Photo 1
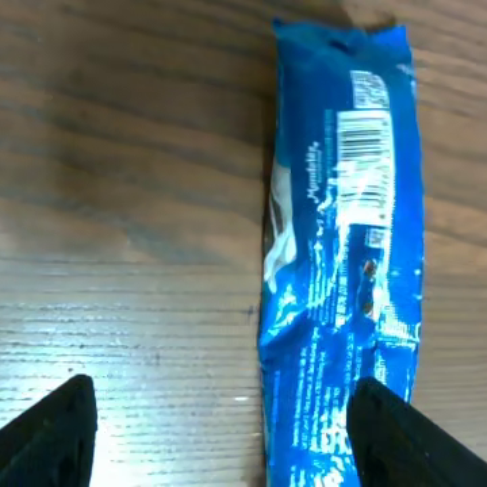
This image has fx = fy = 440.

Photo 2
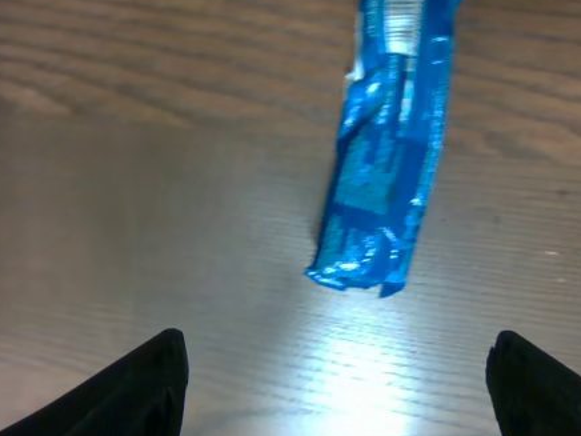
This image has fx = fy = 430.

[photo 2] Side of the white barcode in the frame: right.
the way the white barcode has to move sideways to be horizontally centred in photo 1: left.
